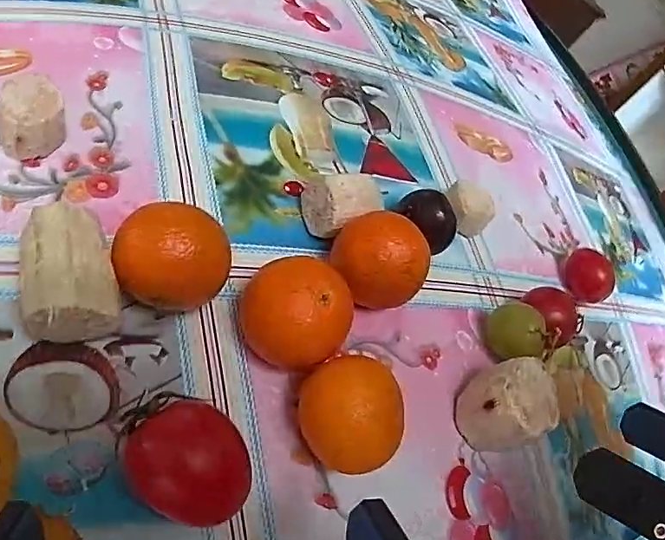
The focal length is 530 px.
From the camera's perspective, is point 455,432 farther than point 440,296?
No

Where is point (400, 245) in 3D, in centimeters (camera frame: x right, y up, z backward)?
(2.4, 0.9, -18.6)

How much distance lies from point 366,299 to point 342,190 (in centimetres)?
4.2

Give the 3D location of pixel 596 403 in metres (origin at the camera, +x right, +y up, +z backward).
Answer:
(0.151, -0.065, -0.266)

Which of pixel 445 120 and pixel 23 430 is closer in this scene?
pixel 23 430

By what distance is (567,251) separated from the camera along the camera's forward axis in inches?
12.87

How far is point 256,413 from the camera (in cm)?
16.1

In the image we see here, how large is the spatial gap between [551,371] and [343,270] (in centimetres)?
13.7

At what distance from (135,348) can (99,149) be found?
0.083 m

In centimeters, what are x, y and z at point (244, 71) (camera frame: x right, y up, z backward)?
(-3.8, 9.9, -25.0)

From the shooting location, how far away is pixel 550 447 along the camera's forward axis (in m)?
0.226

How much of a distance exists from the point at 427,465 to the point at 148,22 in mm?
238

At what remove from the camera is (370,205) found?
0.207 m

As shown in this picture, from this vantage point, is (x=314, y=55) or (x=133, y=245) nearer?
(x=133, y=245)

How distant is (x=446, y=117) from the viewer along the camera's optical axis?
32.5 cm

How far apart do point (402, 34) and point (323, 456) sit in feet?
1.058

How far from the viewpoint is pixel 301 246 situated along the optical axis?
207mm

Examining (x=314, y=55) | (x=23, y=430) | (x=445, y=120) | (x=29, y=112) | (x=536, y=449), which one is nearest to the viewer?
(x=23, y=430)

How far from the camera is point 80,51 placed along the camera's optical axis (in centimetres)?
20.8

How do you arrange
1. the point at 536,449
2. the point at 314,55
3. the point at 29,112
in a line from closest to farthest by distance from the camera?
the point at 29,112 → the point at 536,449 → the point at 314,55

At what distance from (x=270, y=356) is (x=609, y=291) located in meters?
0.229

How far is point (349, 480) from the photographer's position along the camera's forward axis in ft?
0.543

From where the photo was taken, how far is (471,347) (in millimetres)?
228
